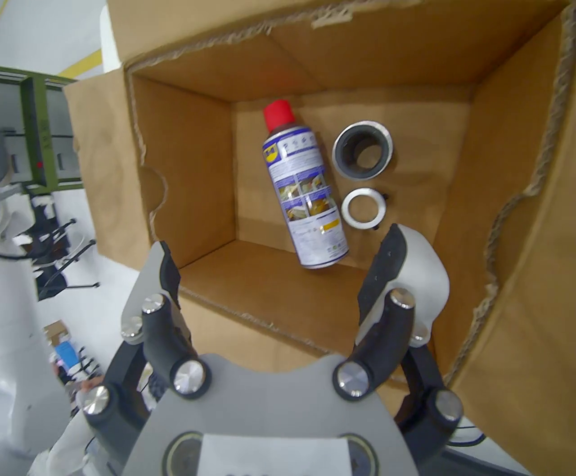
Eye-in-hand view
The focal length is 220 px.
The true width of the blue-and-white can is 6 centimetres.
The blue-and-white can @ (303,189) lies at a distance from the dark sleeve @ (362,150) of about 9 centimetres.
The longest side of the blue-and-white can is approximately 20 centimetres.
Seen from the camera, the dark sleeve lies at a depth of 25 centimetres.
